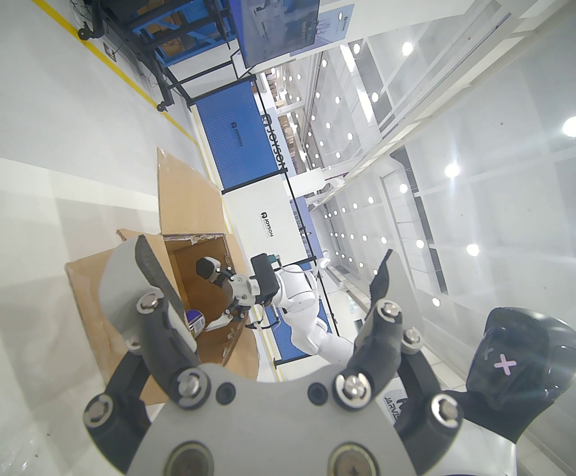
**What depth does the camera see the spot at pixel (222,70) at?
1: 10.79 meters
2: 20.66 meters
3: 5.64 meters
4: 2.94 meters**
4

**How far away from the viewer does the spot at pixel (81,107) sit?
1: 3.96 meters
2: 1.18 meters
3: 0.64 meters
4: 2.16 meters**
2

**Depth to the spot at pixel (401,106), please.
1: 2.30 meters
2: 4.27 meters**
2

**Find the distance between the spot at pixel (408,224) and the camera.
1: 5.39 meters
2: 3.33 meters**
1

